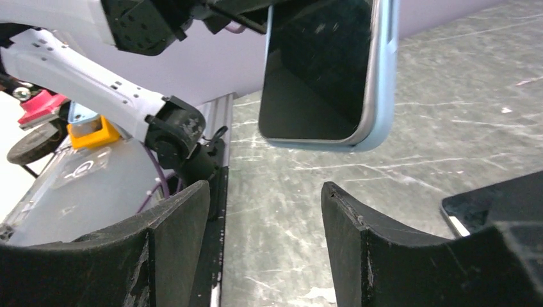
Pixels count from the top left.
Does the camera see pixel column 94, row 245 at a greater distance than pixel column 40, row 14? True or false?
false
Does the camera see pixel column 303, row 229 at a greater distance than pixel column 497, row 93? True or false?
false
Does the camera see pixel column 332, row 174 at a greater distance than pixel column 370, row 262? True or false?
true
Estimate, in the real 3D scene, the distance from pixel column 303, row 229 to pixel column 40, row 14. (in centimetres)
roughly 38.9 cm
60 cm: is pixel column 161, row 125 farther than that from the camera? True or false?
false
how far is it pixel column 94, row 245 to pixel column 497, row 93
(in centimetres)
roughly 53.3 cm
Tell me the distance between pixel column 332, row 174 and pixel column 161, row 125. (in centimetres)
roughly 25.4 cm
